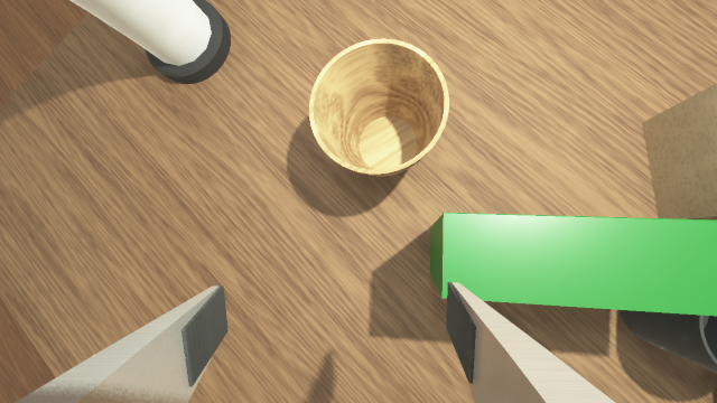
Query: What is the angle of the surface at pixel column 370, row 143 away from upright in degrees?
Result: 90
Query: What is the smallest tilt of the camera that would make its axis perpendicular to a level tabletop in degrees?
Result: 11
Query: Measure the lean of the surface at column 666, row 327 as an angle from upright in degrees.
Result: 1
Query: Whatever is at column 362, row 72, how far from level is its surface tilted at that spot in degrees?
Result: 80
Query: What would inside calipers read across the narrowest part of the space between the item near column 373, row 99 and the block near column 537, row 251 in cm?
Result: 3.9
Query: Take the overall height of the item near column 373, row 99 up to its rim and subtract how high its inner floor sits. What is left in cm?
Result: 9.7
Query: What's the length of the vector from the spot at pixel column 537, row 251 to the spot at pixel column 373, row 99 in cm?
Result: 19.3
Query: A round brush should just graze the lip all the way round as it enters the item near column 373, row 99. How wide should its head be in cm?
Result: 9.0
